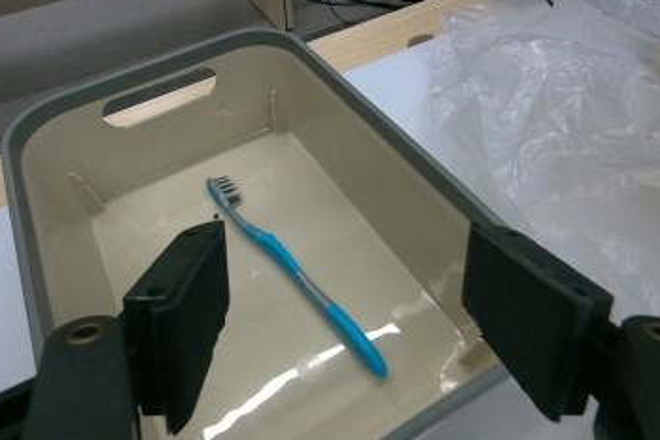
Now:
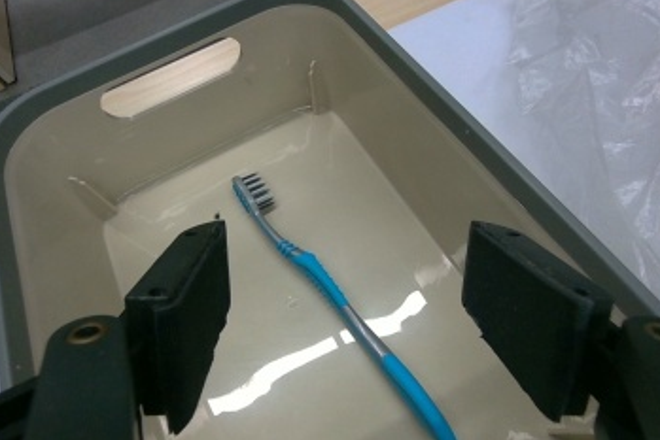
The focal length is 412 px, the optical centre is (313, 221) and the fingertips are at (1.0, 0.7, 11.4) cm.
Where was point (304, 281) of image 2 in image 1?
[264, 254]
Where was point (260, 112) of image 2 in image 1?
[230, 131]
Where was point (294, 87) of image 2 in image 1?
[258, 112]
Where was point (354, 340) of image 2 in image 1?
[305, 298]
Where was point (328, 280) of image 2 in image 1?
[284, 253]
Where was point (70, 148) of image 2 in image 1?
[73, 148]
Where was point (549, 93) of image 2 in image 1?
[453, 113]
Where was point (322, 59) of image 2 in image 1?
[281, 89]
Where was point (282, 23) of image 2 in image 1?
[250, 60]
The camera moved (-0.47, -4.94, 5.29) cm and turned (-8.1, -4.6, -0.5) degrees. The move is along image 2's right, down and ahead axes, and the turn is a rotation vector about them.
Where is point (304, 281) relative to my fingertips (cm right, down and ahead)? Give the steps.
Same point in image 1: (264, 254)
Lens distortion: small
With the camera's turn undone = (264, 254) rotated by (8.1, 4.6, 0.5) degrees = (297, 195)
Shift in y = 195 − 281 = -86 px
Pixels from centre = 195 − 221 = -26 px
Depth = (focal length × move down − pixels from centre × move ahead) / shift = (412 × (-4.94) − (-26) × 5.29) / (-86) = (-2035.28 − (-137.54)) / (-86) = -1897.74 / (-86) = 22.1 cm
Right of the camera = (x − centre x) × depth / focal length = (304 − 313) × 22.1 / 412 = -0.5 cm
Down from the camera = (y − centre y) × depth / focal length = (281 − 221) × 22.1 / 412 = 3.2 cm
From the fingertips = (right, down, depth) − fingertips = (-0.5, 3.2, 22.1) − (1.0, 0.7, 11.4) = (-1.5, 2.5, 10.7) cm
Is that point where the fingertips would close? no
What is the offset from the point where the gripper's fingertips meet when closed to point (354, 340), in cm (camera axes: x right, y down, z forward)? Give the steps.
Same point in image 1: (305, 298)
Lens distortion: small
With the camera's turn undone = (305, 298) rotated by (8.1, 4.6, 0.5) degrees = (338, 239)
Shift in y = 239 − 340 = -101 px
Pixels from centre = 239 − 221 = 18 px
Depth = (focal length × move down − pixels from centre × move ahead) / shift = (412 × (-4.94) − 18 × 5.29) / (-101) = (-2035.28 − 95.22) / (-101) = -2130.5 / (-101) = 21.1 cm
Right of the camera = (x − centre x) × depth / focal length = (354 − 313) × 21.1 / 412 = 2.1 cm
Down from the camera = (y − centre y) × depth / focal length = (340 − 221) × 21.1 / 412 = 6.1 cm
From the fingertips = (right, down, depth) − fingertips = (2.1, 6.1, 21.1) − (1.0, 0.7, 11.4) = (1.1, 5.4, 9.7) cm
Is that point where the fingertips would close? no
